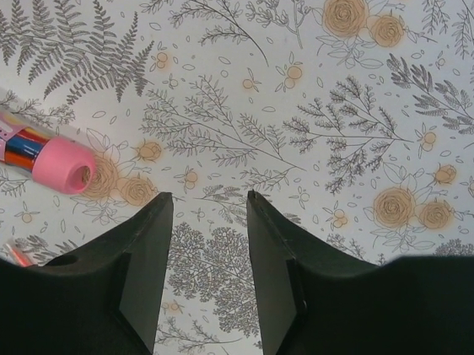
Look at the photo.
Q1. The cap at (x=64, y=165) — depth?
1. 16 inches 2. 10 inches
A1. 2

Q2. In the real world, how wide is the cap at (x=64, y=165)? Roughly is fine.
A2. 2 inches

